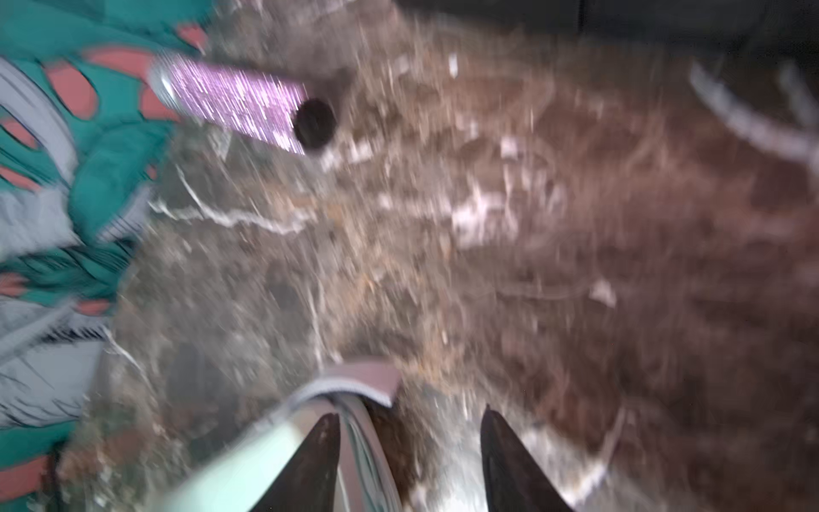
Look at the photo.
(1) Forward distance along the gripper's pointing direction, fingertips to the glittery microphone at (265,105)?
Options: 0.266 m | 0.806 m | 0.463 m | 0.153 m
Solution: 0.153 m
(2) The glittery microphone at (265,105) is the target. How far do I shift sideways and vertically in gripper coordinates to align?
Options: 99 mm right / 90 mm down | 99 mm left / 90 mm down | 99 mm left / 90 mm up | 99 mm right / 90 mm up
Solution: 99 mm left / 90 mm up
